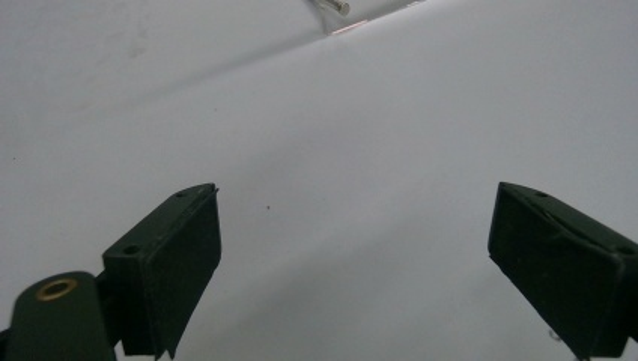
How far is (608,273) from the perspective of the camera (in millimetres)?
61

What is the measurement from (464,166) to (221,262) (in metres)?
0.12

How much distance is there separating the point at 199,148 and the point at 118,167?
4.4 centimetres

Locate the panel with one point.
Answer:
(336, 6)

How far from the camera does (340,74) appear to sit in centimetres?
20.2

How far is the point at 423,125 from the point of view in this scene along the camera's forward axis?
17.6cm

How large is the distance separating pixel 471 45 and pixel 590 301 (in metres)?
0.19

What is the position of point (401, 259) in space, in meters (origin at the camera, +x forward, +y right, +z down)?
(0.138, 0.035, 0.033)

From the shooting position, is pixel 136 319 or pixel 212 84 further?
pixel 212 84

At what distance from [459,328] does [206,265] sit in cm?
9.6

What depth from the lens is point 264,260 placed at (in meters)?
0.14

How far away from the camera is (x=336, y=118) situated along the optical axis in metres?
0.18

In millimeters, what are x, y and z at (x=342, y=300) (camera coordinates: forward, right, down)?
(131, 9, 48)

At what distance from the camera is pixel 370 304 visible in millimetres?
130

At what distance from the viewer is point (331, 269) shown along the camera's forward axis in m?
0.14

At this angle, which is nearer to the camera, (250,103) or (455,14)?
(250,103)

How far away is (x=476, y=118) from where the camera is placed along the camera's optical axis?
0.18 m

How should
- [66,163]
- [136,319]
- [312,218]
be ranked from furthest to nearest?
[66,163]
[312,218]
[136,319]
